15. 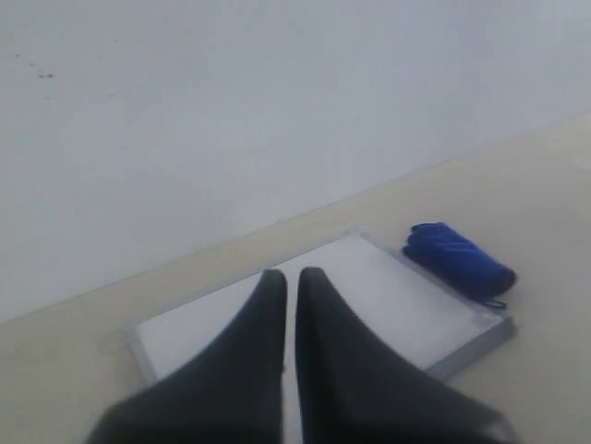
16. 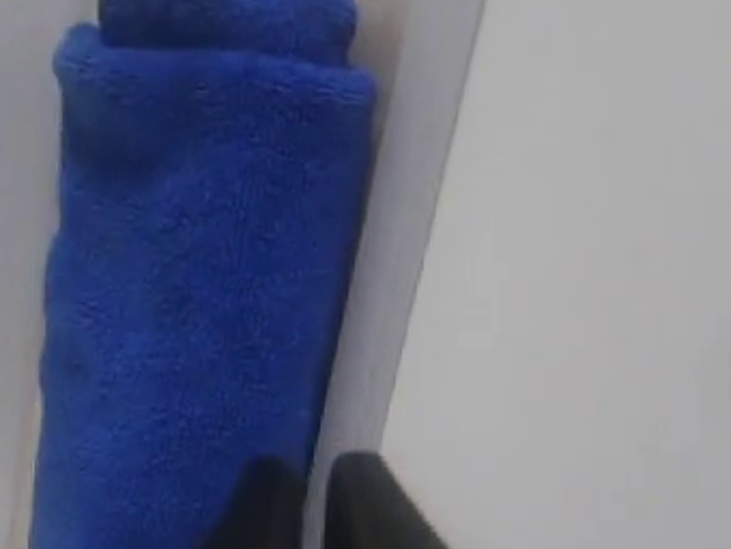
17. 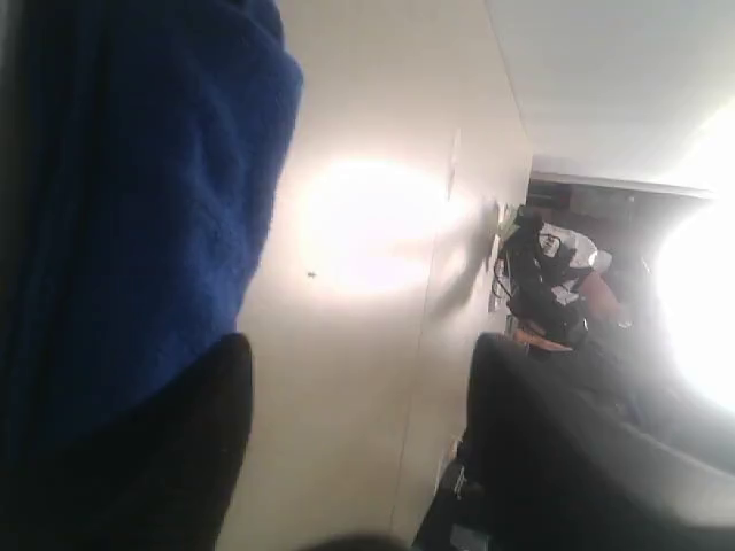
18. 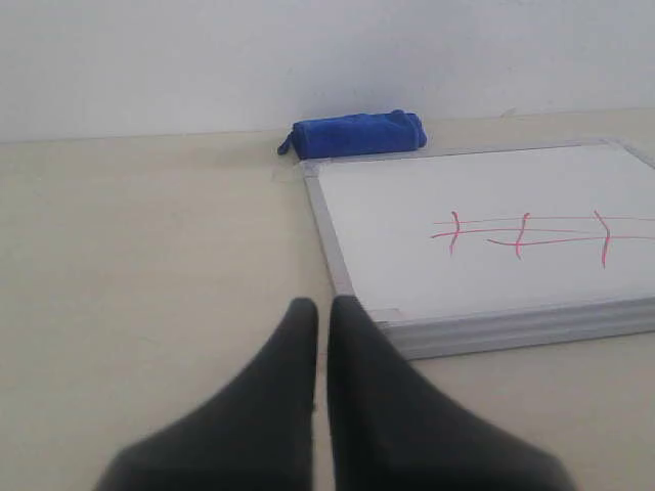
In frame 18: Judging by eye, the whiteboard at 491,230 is 0.472 meters from the camera.
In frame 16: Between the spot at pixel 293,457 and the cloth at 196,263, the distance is 0.046 meters.
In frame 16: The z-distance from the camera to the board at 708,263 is 0.172 meters.
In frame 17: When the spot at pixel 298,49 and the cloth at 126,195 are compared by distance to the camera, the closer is the cloth at 126,195.
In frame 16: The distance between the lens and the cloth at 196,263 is 0.205 meters.
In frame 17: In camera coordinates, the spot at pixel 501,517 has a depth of 0.101 meters.
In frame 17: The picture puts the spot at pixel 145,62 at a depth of 0.141 meters.
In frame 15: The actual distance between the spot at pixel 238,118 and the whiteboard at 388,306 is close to 0.357 meters.
